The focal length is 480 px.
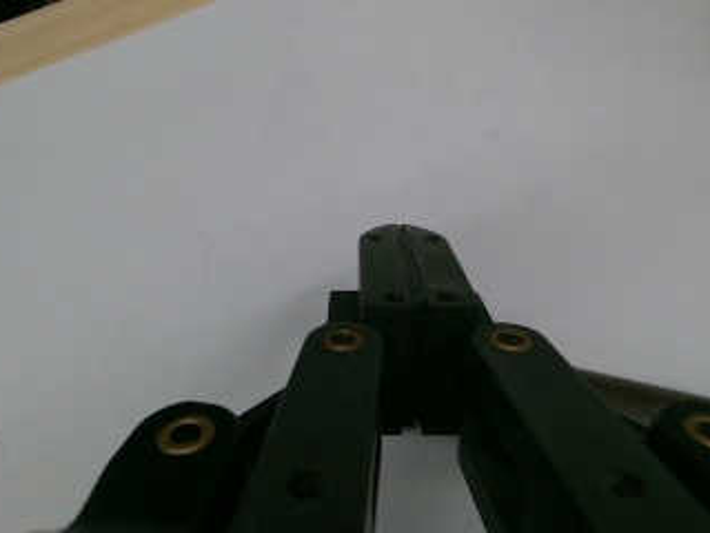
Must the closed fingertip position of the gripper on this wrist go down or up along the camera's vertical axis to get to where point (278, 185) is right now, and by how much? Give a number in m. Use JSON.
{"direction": "up", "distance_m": 0.029}

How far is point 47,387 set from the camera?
0.134 m

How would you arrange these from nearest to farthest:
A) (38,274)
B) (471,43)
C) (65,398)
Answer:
(65,398)
(38,274)
(471,43)

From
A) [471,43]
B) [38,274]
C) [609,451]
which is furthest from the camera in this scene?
[471,43]

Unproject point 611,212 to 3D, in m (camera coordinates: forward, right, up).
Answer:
(0.137, 0.074, 0.016)

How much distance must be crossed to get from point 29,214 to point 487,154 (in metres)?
0.156

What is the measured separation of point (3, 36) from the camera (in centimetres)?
25.7

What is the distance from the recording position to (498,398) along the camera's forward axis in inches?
2.56

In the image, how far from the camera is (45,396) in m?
0.133

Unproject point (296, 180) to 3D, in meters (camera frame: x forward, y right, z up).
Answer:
(0.159, -0.019, 0.028)

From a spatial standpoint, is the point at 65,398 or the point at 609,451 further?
the point at 65,398

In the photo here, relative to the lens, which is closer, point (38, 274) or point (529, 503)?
point (529, 503)

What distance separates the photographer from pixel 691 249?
12.7 centimetres

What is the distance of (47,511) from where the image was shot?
118 millimetres

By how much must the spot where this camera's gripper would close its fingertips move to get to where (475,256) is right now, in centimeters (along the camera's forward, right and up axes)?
(2.5, 2.2, 0.5)

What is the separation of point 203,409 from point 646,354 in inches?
4.14

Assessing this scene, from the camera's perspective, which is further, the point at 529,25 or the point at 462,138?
the point at 529,25

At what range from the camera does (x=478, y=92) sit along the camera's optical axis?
0.167 m

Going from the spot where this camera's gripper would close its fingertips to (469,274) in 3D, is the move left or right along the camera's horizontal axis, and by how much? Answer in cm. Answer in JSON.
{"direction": "right", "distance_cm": 1.9}

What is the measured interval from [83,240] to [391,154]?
10.5cm

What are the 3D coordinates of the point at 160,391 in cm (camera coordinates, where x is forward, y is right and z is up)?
(13.0, -5.2, -3.3)

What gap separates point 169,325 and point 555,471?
11.6 centimetres

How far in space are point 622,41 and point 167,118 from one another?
0.556 feet

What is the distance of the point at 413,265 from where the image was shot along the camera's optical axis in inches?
3.78

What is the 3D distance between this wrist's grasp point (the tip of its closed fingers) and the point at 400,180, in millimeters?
51

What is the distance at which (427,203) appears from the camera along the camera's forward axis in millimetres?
147

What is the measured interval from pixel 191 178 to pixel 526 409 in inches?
5.51
